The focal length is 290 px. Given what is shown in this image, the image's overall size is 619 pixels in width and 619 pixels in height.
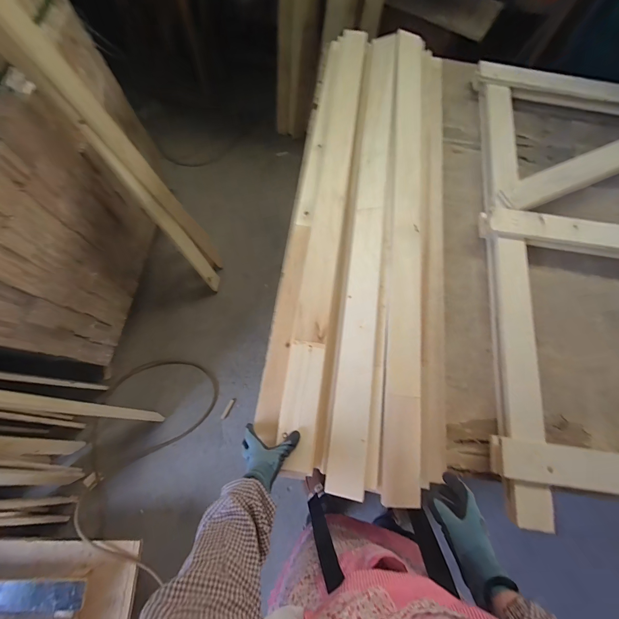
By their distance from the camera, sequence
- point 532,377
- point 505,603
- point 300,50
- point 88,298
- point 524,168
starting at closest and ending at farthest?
point 505,603 → point 532,377 → point 524,168 → point 88,298 → point 300,50

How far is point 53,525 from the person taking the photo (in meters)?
1.014

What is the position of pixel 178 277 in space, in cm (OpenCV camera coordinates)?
(-60.3, -14.8, 133.4)

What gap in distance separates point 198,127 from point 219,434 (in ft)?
4.913

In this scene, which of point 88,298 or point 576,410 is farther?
point 88,298

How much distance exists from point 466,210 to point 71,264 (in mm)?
1197

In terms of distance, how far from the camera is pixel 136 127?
1.175 m

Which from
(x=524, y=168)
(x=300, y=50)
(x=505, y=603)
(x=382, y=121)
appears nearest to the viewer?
(x=505, y=603)

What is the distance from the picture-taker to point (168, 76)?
1.418 meters

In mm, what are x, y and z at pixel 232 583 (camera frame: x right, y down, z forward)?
(-84, 299, 317)

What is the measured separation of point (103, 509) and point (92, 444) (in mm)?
240

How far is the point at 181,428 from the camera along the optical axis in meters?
1.167

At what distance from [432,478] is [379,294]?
0.385m

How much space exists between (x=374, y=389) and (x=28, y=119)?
1.074 metres

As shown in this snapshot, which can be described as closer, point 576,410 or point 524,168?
point 576,410

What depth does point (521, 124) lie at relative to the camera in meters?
0.936

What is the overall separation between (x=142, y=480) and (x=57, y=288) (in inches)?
29.96

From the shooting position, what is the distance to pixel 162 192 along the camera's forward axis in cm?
96.2

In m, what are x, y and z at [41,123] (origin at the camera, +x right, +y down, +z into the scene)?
(-0.711, -0.493, 0.768)

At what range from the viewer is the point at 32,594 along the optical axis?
818 mm

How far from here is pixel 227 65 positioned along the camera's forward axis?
5.295 feet

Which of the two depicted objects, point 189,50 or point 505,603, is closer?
point 505,603

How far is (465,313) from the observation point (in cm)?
70.3
